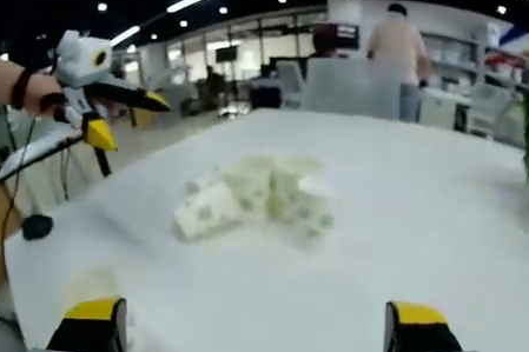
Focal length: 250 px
<question>Let's figure out how wide the paper cup seen at 210,210 is. I need it in meters. Roughly is fine. Digits only.</question>
<answer>0.06</answer>
<question>How long is the paper cup seen at 210,210? I need it in meters. Roughly is fine. Digits only.</question>
<answer>0.08</answer>
<question>What distance separates the paper cup seen at 210,210 from the camera? I need it in meters. Roughly is fine. Digits only.</question>
<answer>0.32</answer>
